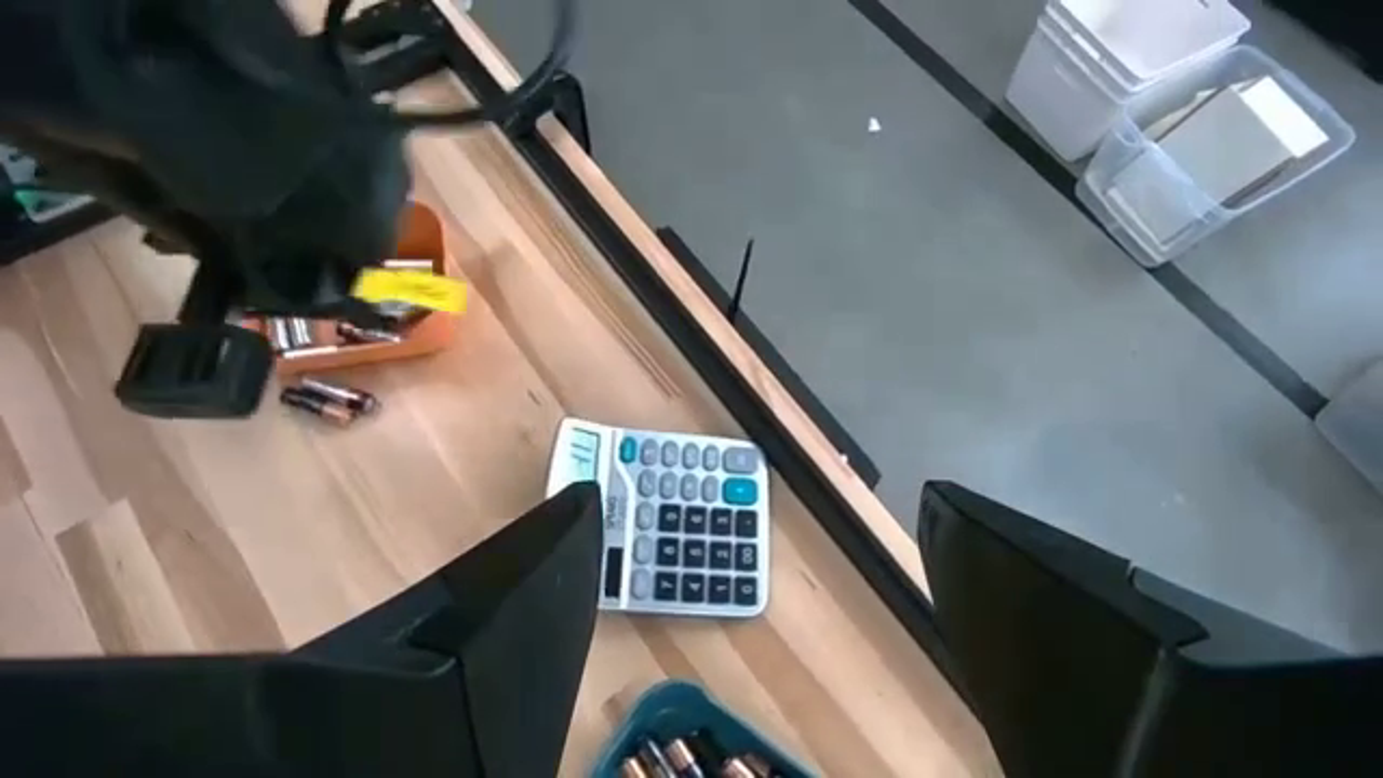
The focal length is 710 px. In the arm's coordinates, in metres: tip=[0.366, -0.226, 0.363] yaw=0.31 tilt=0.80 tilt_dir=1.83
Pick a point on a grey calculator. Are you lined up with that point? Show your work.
Grey calculator: pixel (683, 483)
Going straight down, the gripper lands at: (690, 672)
Error right in the picture: about -0.007 m
Error up in the picture: about 0.117 m
Picture right, in the arm's axes = (cos(yaw), sin(yaw)) = (cos(0.31), sin(0.31)) = (0.952, 0.305)
Picture up, in the arm's axes = (-sin(yaw), cos(yaw)) = (-0.305, 0.952)
Move = error right * picture right + error up * picture up = -0.007 * (0.952, 0.305) + 0.117 * (-0.305, 0.952) = (-0.042, 0.109) m
New position = tip + move = (0.366, -0.226) + (-0.042, 0.109) = (0.324, -0.117) m
Length of the move = sqrt((-0.042)^2 + 0.109^2) = 0.117 m
Lined up (within 0.02 m)? 0.117 >= 0.02, so no
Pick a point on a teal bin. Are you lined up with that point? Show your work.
Teal bin: pixel (675, 712)
Going straight down, the gripper lands at: (690, 672)
Error right in the picture: about -0.010 m
Error up in the picture: about -0.023 m
Picture right, in the arm's axes = (cos(yaw), sin(yaw)) = (cos(0.31), sin(0.31)) = (0.952, 0.305)
Picture up, in the arm's axes = (-sin(yaw), cos(yaw)) = (-0.305, 0.952)
Move = error right * picture right + error up * picture up = -0.010 * (0.952, 0.305) + (-0.023) * (-0.305, 0.952) = (-0.003, -0.025) m
New position = tip + move = (0.366, -0.226) + (-0.003, -0.025) = (0.363, -0.251) m
Length of the move = sqrt((-0.003)^2 + (-0.025)^2) = 0.025 m
Lined up (within 0.02 m)? 0.025 >= 0.02, so no
